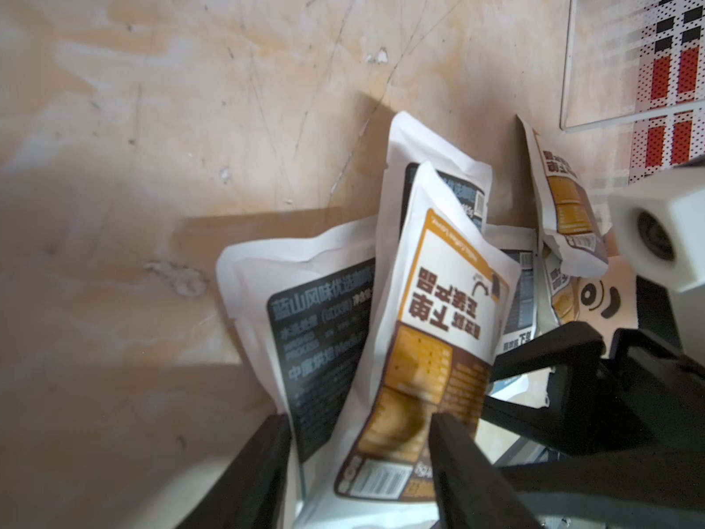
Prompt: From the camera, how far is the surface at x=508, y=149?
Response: The surface at x=508, y=149 sits about 216 millimetres away.

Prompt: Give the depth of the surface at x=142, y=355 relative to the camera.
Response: Close to 85 millimetres.

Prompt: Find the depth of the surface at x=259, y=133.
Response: The depth is 100 millimetres.

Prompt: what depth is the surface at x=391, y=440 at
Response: About 97 millimetres.

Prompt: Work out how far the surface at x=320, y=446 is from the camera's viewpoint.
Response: Looks like 101 millimetres.

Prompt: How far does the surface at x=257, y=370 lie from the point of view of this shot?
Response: Its depth is about 104 millimetres.

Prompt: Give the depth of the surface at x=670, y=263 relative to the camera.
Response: It's about 103 millimetres away.

